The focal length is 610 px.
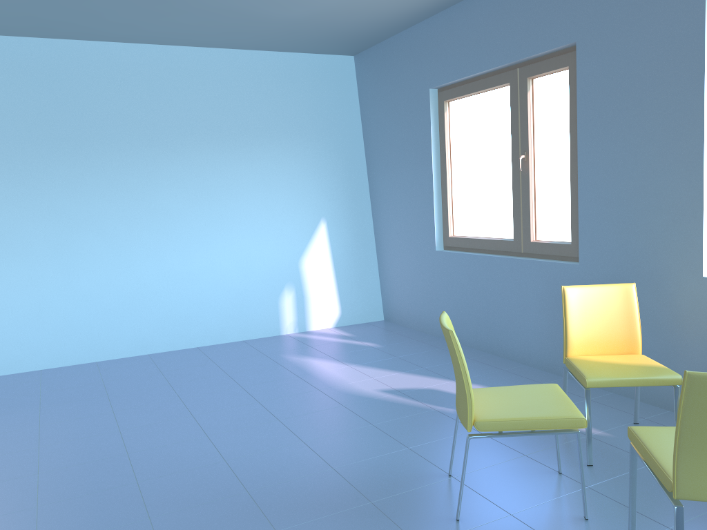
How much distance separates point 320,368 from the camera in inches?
169

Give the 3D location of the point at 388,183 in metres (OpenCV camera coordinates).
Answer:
(0.31, -0.73, 5.47)

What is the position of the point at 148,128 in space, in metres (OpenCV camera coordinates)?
(-1.65, -1.10, 4.95)

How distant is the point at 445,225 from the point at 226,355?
2.00 metres

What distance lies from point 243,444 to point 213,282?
2315 mm

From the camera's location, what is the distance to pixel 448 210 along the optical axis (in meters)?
4.79

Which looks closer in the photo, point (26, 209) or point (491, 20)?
point (491, 20)

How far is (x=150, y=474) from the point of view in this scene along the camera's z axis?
2.73 meters

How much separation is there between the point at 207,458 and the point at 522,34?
10.0ft

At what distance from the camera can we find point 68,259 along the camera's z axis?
15.3ft

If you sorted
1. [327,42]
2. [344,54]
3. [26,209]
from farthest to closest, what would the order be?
1. [344,54]
2. [327,42]
3. [26,209]

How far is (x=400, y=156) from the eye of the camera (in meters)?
5.24

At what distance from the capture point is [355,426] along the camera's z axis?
3.16 metres

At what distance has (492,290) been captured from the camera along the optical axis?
4.32 meters

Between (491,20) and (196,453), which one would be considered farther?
(491,20)

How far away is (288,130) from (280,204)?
0.68 metres

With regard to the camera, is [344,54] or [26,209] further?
[344,54]

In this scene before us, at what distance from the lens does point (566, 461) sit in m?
2.64

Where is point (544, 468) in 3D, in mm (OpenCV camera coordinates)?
(805, 858, 2583)

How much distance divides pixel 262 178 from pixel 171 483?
3.20m

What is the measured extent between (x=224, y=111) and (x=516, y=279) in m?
2.85

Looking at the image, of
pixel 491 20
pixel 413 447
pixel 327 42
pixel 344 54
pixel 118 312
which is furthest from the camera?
pixel 344 54

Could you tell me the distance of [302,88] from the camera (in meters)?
5.56
